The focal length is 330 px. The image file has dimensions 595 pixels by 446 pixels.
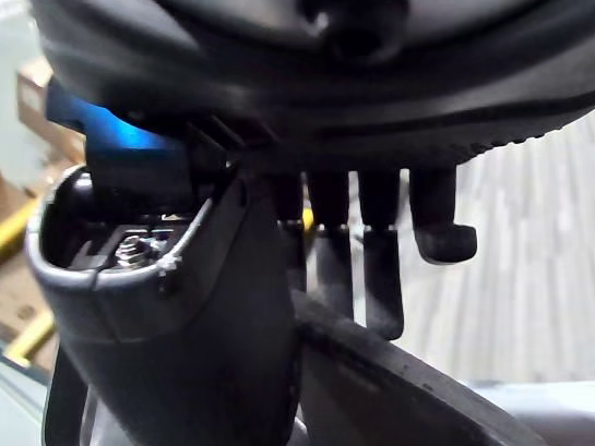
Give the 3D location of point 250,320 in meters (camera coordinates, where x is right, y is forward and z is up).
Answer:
(-0.009, 0.064, -0.019)

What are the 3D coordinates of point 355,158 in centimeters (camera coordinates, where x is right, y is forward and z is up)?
(1.2, 6.9, 1.4)

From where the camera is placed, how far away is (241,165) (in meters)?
0.069

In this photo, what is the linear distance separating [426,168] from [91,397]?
158 mm

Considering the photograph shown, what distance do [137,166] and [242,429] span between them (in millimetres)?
55

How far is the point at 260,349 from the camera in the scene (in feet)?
0.220

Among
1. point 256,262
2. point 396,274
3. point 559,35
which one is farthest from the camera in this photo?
point 396,274

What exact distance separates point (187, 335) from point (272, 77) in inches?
1.68

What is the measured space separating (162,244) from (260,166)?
26 mm

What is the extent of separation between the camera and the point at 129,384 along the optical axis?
0.192 ft

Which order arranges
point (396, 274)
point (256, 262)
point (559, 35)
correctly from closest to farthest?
point (559, 35)
point (256, 262)
point (396, 274)

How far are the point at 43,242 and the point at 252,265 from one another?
0.034m

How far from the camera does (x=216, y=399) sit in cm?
6.2

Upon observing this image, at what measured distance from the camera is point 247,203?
2.61 inches

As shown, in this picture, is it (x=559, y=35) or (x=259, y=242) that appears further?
(x=259, y=242)

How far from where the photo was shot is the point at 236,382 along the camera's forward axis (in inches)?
2.50

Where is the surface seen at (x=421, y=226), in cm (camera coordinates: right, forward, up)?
(4.8, 12.3, -0.1)

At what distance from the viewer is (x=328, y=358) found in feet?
0.262

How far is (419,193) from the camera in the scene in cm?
11.7

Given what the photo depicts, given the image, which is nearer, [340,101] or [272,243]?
[340,101]

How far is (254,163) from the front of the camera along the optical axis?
0.228ft

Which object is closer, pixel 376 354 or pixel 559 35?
pixel 559 35
